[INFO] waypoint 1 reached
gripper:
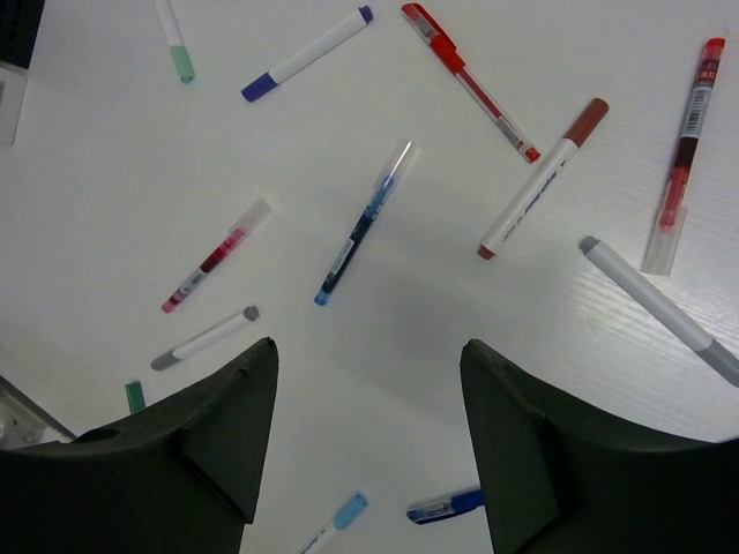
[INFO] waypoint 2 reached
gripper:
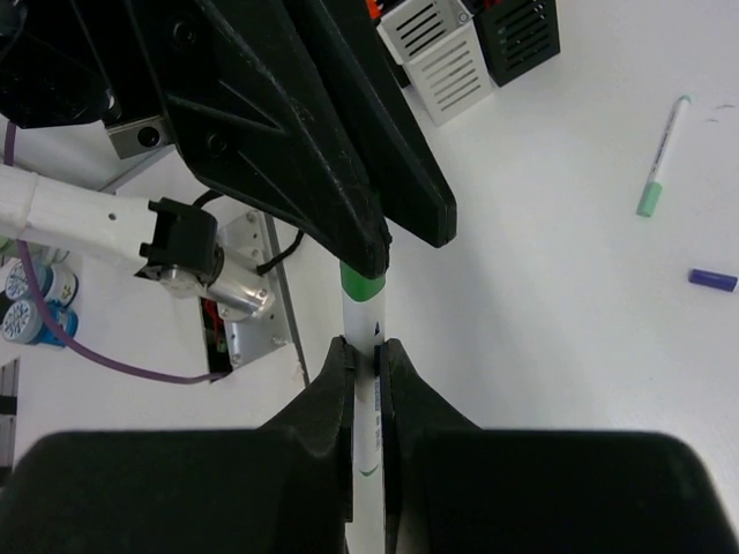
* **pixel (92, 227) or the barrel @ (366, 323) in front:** the barrel @ (366, 323)
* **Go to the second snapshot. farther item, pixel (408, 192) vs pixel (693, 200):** pixel (693, 200)
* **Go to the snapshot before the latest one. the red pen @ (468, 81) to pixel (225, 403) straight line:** 28.9 cm
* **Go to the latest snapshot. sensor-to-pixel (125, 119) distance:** 13.3 cm
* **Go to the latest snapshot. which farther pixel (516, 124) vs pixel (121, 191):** pixel (121, 191)
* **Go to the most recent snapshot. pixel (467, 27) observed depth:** 43.0 cm
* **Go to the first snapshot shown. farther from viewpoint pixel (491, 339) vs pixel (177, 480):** pixel (491, 339)
